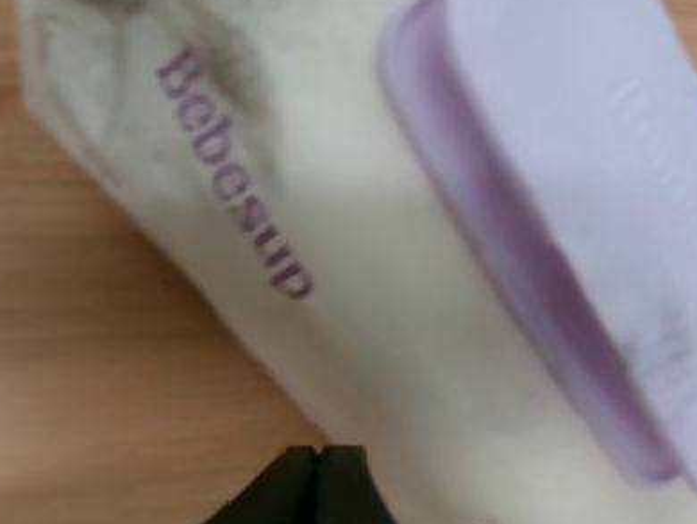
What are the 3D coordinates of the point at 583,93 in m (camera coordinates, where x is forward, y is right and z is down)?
(0.130, 0.045, -0.032)

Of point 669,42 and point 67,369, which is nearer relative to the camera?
point 669,42

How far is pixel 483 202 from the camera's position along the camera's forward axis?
4.78 inches

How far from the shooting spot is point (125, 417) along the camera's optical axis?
18.1cm

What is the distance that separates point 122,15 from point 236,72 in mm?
27

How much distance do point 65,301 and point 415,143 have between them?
10.6 cm

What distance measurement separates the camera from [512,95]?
121 millimetres

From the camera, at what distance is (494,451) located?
0.436 feet

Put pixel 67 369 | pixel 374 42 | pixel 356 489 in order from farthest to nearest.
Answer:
pixel 67 369, pixel 374 42, pixel 356 489

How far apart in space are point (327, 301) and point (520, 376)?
4.0 centimetres

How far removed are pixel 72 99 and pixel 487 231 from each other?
85 mm

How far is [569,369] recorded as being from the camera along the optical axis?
0.13 m

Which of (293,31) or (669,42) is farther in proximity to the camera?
(669,42)

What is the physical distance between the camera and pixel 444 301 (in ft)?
0.42

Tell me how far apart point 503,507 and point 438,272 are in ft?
0.16

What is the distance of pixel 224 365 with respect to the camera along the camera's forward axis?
0.620 feet

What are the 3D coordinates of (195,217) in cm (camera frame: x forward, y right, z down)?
(13.4, -2.9, -0.8)

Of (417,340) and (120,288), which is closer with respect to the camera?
(417,340)

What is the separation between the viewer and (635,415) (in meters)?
0.13

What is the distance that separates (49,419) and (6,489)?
1.8 centimetres

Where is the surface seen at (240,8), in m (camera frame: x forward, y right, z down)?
(0.117, -0.018, -0.042)

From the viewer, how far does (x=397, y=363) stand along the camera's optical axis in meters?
0.13

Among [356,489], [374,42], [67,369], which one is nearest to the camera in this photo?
[356,489]
